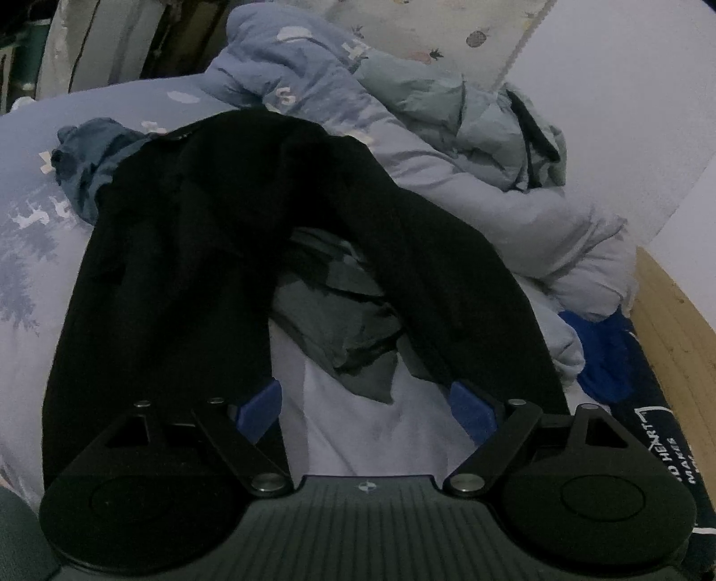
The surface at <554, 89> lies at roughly 37 inches from the camera.
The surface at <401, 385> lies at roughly 14 inches from the camera.
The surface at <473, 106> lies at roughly 28 inches from the camera.
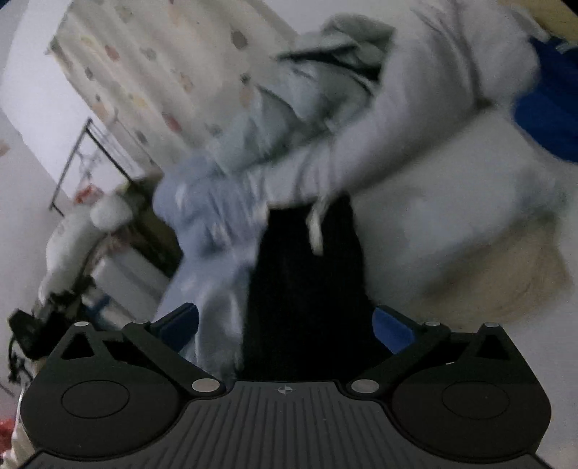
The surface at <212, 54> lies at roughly 39 inches from the camera.
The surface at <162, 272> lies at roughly 54 inches from the camera.
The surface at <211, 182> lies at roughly 33 inches from the camera.
